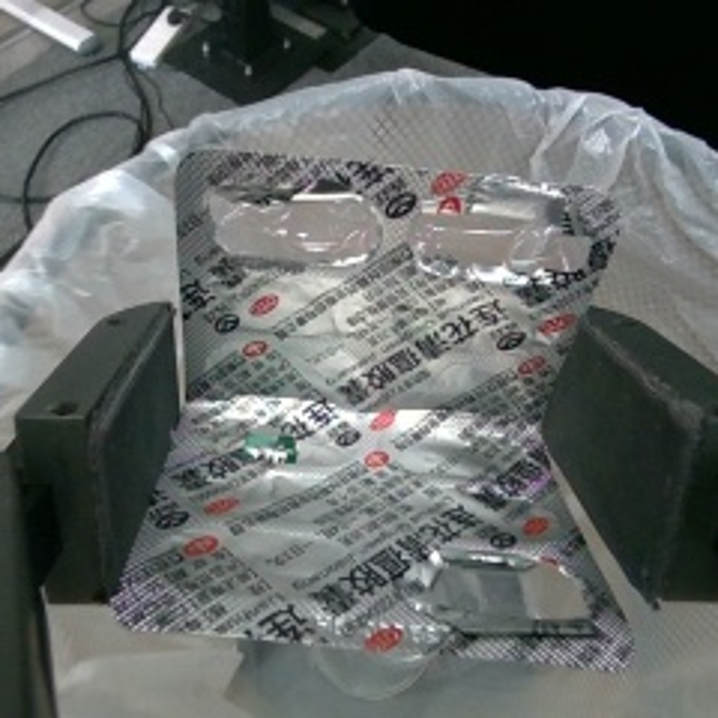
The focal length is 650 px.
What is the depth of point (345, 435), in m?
0.11
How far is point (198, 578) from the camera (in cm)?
8.9
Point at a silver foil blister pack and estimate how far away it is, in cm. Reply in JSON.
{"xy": [387, 285], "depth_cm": 10.5}
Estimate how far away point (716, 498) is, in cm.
7.8
